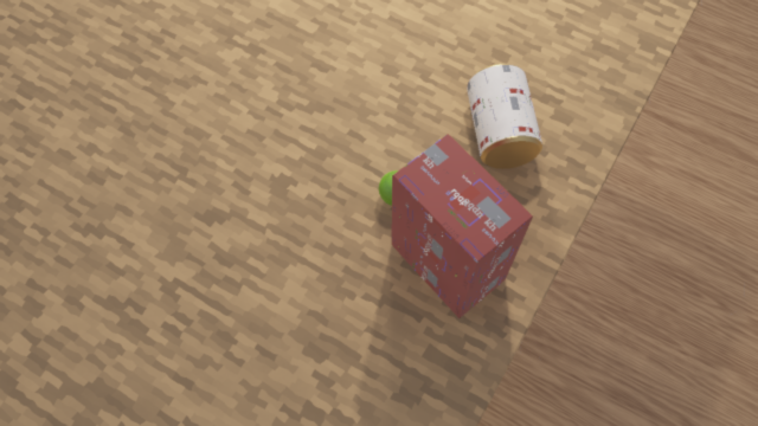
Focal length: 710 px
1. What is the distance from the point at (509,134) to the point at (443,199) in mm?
191
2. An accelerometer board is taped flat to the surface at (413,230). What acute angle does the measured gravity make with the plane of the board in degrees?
0
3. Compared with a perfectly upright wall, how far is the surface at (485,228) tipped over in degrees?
90
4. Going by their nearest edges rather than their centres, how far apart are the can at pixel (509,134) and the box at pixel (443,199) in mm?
75
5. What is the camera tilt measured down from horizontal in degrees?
65
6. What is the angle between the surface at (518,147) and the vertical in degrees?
1
